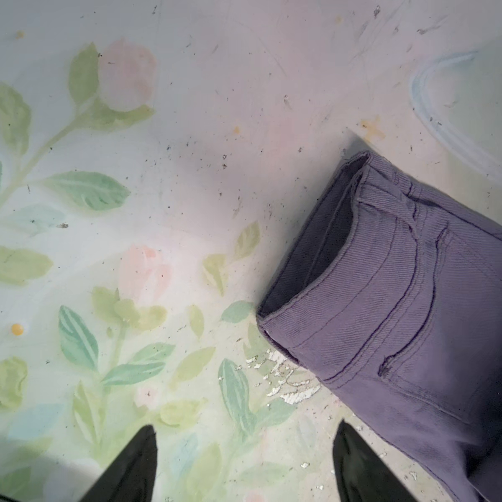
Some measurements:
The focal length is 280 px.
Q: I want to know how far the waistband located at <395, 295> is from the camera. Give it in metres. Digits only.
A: 0.204
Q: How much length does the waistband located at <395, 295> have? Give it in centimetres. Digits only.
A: 17.0
